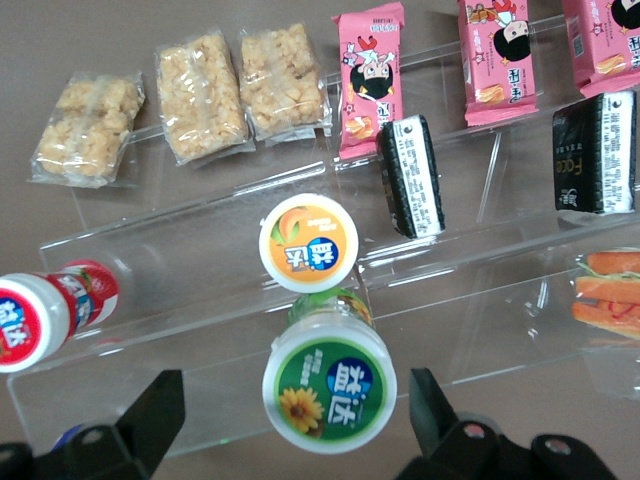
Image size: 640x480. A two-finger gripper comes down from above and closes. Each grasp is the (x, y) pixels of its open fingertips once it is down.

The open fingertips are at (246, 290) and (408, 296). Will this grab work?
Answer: No

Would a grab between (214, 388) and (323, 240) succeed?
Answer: No

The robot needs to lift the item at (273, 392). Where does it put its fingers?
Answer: [[249, 361], [408, 357]]

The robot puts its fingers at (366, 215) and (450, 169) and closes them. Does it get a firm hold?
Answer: Yes

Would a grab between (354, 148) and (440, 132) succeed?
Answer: Yes

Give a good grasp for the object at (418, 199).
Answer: [[368, 190], [444, 173]]

